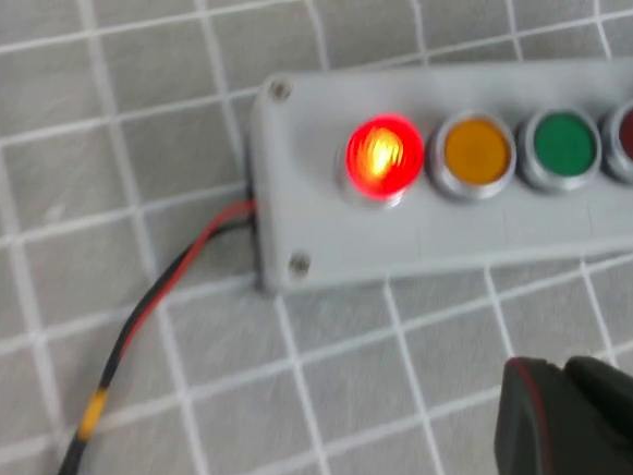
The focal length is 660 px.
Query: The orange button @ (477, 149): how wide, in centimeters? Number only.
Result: 2.2
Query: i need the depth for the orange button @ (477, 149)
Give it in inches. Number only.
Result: 8.6
